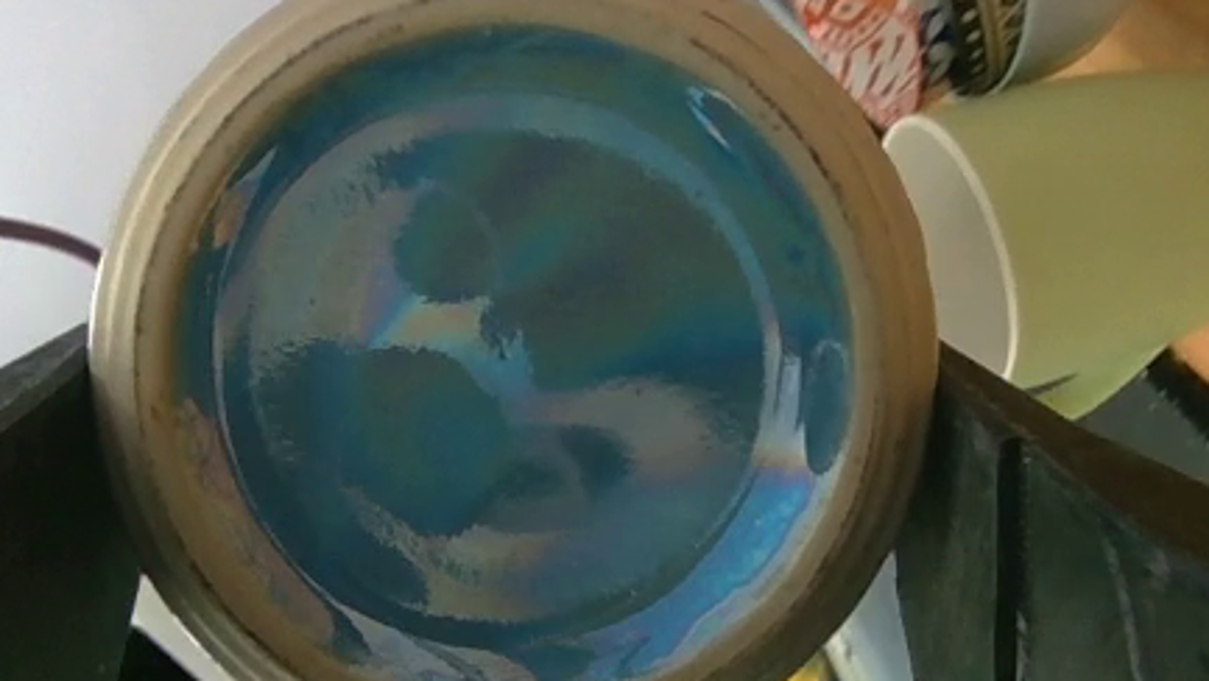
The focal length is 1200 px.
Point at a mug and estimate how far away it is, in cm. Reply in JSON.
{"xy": [1129, 191], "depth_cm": 30.6}
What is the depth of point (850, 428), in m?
0.115
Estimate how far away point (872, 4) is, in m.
0.408
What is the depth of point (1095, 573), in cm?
8.1
